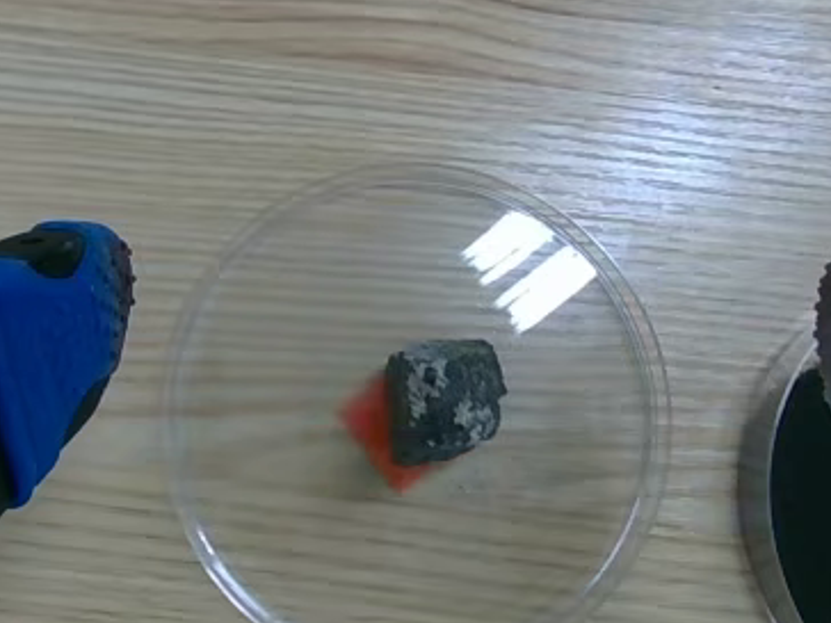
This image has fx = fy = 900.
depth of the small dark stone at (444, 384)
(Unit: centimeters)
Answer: 15 cm
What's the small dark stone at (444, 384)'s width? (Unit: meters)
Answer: 0.02 m
